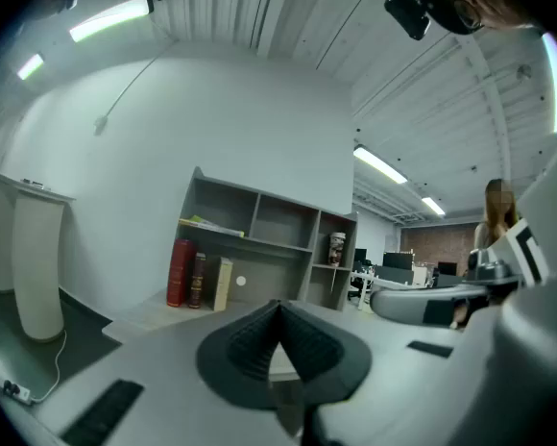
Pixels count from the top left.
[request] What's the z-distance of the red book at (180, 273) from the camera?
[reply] About 18.5 in.
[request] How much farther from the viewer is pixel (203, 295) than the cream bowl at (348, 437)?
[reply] There isn't a cream bowl in this view.
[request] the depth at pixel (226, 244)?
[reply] Approximately 26.9 in.
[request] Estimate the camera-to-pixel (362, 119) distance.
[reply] Looks like 63.3 in.
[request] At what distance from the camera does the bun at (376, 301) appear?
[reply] The camera can't see the bun from here.
